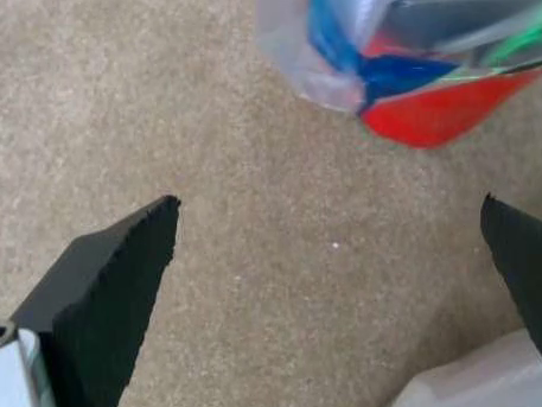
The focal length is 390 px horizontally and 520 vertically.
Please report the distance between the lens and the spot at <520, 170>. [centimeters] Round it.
Around 35 cm.
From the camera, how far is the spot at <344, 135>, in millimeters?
Depth: 381 mm.
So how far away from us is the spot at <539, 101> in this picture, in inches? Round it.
It's 14 in away.
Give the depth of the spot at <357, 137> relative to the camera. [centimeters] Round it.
Roughly 38 cm from the viewpoint.
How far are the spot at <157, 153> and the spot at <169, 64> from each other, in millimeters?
Somewhere around 73 mm.
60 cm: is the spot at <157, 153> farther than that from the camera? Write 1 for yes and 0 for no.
0
